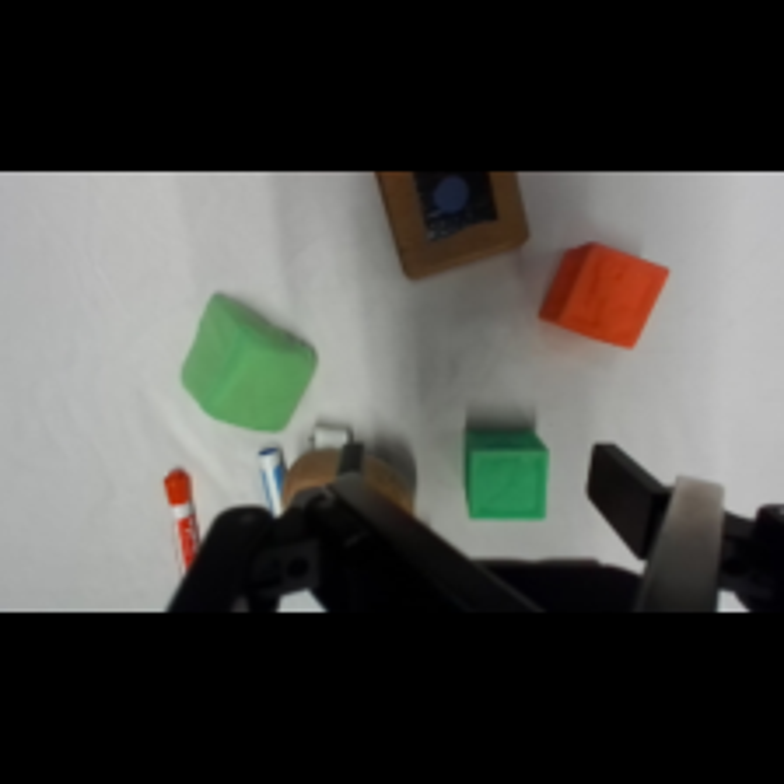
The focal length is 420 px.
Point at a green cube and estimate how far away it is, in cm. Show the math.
Location: (239, 369)
Edges: (193, 344), (299, 397)
Size in the image = √((299 − 193)² + (397 − 344)²) = 119 px
True size ≈ 9.1 cm
Depth = focal length × true size / size in the image = 420 × 9.1 / 119 = 32.1 cm
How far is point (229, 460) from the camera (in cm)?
37.3
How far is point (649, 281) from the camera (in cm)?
27.2
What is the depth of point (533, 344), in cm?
33.6
